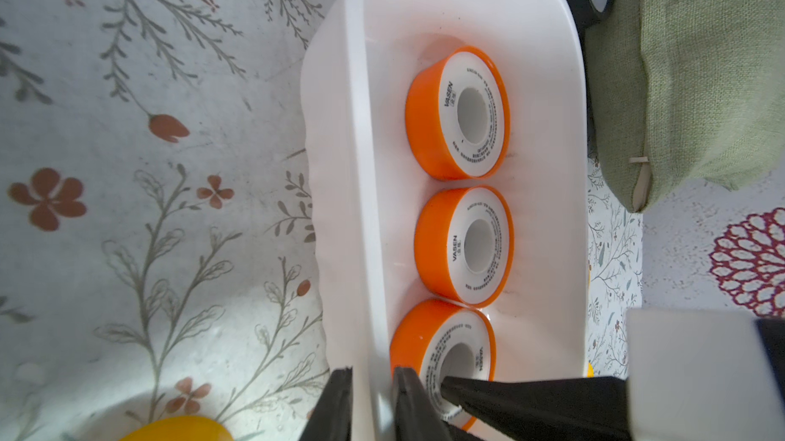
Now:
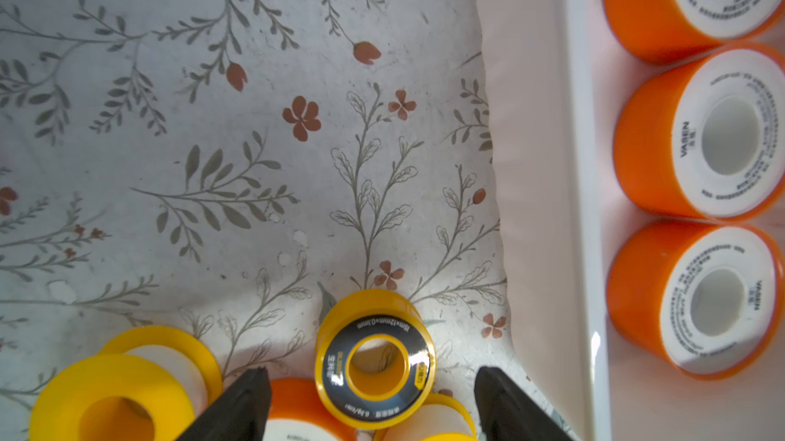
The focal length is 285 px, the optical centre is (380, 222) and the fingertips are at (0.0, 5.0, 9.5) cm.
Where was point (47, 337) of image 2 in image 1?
out of view
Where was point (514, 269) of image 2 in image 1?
[334, 357]
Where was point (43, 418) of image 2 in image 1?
out of view
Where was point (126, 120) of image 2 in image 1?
out of view
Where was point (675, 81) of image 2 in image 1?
[450, 202]
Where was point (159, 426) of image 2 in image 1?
out of view
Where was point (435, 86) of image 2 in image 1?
[258, 175]
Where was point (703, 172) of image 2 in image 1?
[466, 271]
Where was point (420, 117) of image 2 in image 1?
[238, 207]
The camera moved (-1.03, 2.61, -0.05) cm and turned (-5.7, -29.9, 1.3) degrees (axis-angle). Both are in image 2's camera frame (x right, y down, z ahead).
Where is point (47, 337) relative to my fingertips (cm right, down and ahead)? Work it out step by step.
Same point in image 1: out of view, so can't triangulate
Depth by eye ≈ 12.0 cm
Right of the camera ≈ -14.1 cm
Down from the camera ≈ 4.6 cm
From the fingertips = (right, down, depth) - fingertips = (-14.1, 4.6, 12.0) - (0.0, 5.0, 9.5) = (-14.1, -0.4, 2.5) cm
Would closing now pinch that exact spot? no
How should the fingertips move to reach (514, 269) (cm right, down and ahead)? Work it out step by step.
Same point in image 1: (334, 357)
Lens distortion: small, but non-square pixels can throw off triangulation
Depth by eye ≈ 12.4 cm
Right of the camera ≈ 5.9 cm
Down from the camera ≈ 1.9 cm
From the fingertips = (right, down, depth) - fingertips = (5.9, 1.9, 12.4) - (0.0, 5.0, 9.5) = (5.9, -3.1, 2.9) cm
Would closing now pinch that exact spot? no
